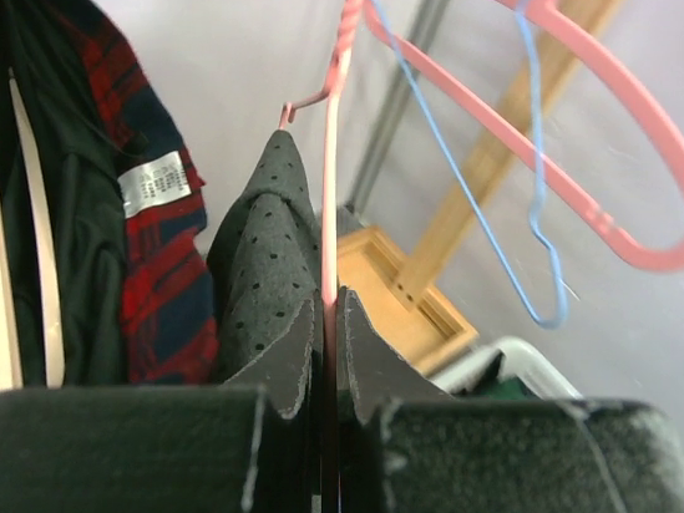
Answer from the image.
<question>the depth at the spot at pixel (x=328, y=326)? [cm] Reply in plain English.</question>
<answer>The spot at pixel (x=328, y=326) sits about 11.5 centimeters away.</answer>
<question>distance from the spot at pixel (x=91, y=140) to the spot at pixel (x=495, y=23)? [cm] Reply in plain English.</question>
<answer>Estimated: 53.4 centimeters.</answer>
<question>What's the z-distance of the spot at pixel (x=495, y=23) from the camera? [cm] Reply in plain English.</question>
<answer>It's 60.6 centimeters away.</answer>
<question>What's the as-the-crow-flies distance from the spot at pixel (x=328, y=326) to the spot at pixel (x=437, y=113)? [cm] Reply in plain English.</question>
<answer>They're about 66.7 centimeters apart.</answer>
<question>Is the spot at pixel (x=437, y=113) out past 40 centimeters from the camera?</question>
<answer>Yep</answer>
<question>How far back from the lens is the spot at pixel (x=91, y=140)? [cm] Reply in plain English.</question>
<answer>Estimated at 25.4 centimeters.</answer>
